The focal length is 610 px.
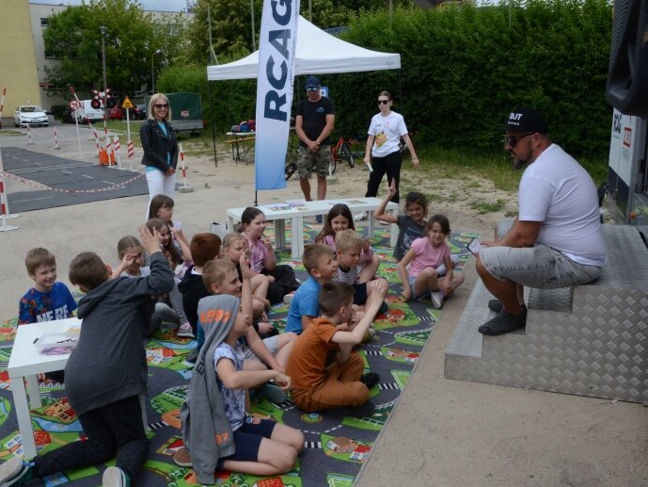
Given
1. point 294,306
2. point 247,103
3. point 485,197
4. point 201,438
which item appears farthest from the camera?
point 247,103

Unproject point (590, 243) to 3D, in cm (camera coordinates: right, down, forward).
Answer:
(163, 0, 374)

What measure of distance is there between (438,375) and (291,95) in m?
4.61

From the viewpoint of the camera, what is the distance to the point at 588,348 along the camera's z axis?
3.82 m

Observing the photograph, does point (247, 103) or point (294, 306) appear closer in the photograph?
point (294, 306)

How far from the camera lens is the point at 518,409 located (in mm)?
3767

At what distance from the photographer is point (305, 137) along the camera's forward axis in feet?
28.7

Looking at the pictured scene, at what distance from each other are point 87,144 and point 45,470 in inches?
913

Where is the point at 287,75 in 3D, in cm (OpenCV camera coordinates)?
(-46, -209, 760)

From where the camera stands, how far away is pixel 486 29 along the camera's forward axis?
14.0 metres

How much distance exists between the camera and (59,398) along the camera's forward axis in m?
4.00

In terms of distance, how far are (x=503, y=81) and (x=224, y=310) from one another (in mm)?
12425

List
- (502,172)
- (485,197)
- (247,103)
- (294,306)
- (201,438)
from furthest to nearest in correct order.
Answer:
(247,103)
(502,172)
(485,197)
(294,306)
(201,438)

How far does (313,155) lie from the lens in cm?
883

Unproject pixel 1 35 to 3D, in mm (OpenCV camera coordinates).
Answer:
(-22828, -14707, 43019)

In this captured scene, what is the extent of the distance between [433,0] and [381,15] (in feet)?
78.7

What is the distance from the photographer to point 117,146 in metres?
16.4

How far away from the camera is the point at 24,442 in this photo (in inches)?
129

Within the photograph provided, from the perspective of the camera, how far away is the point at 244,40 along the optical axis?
34.1m

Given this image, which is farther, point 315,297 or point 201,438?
point 315,297

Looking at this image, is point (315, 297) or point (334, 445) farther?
point (315, 297)

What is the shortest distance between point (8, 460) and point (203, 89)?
24.6 m

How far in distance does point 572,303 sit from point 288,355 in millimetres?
1825
